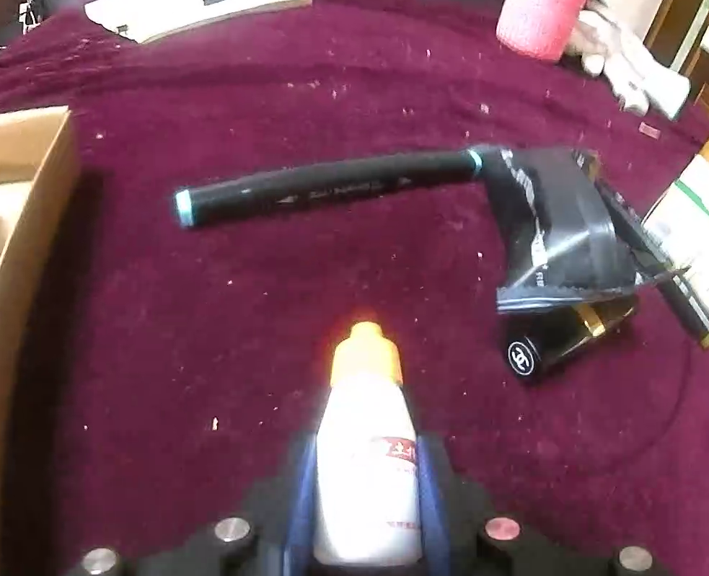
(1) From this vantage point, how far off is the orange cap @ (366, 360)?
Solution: 12.0 centimetres.
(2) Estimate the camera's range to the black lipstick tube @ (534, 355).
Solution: 14.5 centimetres.
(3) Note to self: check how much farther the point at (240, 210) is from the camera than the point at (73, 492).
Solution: 7.4 centimetres.
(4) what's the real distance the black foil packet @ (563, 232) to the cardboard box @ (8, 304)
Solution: 18.6 centimetres.
